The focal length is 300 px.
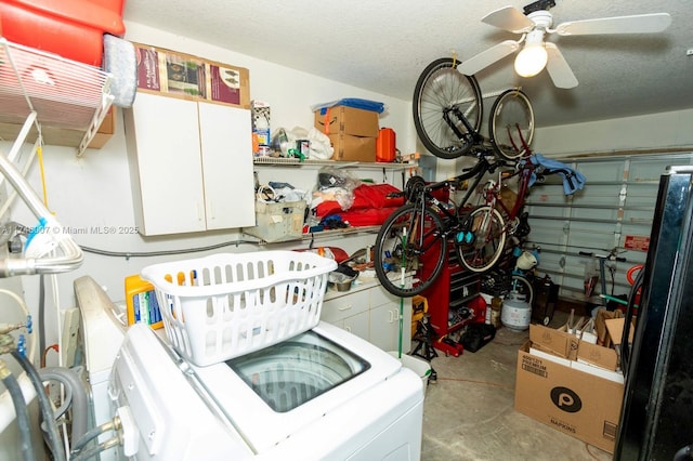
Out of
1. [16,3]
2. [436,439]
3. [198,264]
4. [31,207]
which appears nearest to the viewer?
[31,207]

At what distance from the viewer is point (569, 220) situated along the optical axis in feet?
14.1

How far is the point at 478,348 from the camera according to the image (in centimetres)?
304

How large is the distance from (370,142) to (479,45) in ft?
3.42

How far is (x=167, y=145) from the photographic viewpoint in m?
1.67

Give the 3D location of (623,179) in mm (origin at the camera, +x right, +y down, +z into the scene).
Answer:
(3581, -666, 3844)

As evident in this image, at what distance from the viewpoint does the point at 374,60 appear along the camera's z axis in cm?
221

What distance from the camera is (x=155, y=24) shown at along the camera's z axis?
5.73 feet

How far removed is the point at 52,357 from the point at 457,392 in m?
2.65

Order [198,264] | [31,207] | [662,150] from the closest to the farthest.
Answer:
[31,207], [198,264], [662,150]

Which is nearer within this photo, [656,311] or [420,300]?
[656,311]

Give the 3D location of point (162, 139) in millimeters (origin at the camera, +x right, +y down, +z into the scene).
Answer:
(-1020, -508, 1650)

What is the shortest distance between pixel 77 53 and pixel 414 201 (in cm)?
217

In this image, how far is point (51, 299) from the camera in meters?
1.58

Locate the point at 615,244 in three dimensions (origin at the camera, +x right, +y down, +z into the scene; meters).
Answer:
(3.59, 0.18, 3.96)

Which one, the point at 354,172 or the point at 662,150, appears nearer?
the point at 354,172

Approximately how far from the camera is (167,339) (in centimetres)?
113

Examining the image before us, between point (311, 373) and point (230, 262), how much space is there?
2.01 ft

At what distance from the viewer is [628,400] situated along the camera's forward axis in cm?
135

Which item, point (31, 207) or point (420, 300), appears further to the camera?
point (420, 300)

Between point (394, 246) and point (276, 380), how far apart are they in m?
2.09

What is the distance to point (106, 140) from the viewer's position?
5.04ft

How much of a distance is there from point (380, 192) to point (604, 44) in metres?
1.76
